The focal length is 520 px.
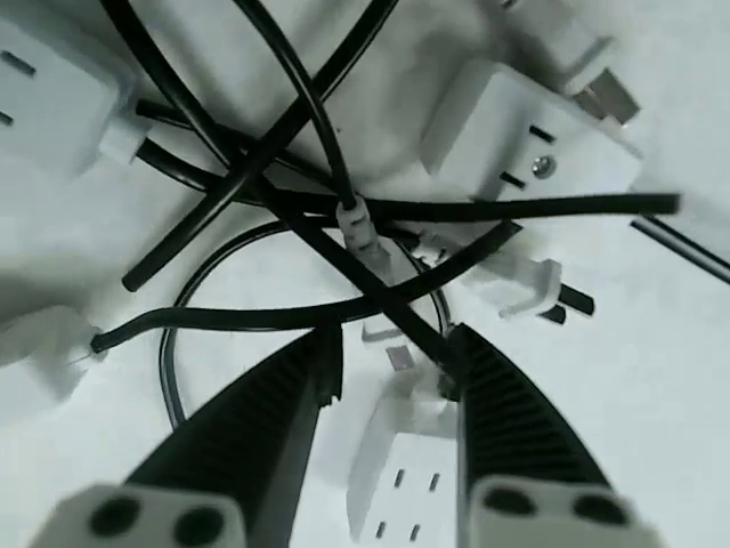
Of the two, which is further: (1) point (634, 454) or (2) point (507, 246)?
(1) point (634, 454)

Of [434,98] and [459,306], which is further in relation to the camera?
[459,306]

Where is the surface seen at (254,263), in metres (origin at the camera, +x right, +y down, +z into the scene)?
(-0.030, -0.001, 0.151)

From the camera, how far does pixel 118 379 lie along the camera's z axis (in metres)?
0.158

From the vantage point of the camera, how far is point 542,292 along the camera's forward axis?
0.141 metres

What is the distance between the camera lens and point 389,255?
0.159 metres

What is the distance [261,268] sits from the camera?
5.98 inches

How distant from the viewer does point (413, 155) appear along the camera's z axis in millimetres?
146

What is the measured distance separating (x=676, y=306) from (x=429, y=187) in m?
0.102

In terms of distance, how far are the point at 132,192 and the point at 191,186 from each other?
0.016m

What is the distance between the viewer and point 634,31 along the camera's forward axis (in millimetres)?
140

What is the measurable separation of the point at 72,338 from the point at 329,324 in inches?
2.99

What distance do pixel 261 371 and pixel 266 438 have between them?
0.022 meters

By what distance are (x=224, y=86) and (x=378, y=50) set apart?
0.131 ft

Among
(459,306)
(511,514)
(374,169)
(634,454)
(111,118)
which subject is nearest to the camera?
(511,514)

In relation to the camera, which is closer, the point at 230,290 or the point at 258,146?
the point at 258,146

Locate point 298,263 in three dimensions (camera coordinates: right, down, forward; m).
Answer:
(-0.018, -0.001, 0.153)

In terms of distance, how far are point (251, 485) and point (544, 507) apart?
0.044 meters

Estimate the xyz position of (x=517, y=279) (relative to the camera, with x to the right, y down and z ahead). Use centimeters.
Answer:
(4.4, 0.3, 14.5)

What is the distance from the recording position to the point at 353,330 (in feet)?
0.550

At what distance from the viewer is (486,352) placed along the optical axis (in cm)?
11.4

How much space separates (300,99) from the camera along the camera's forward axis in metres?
0.124

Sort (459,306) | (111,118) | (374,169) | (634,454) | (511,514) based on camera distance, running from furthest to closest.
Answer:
(634,454)
(459,306)
(374,169)
(111,118)
(511,514)
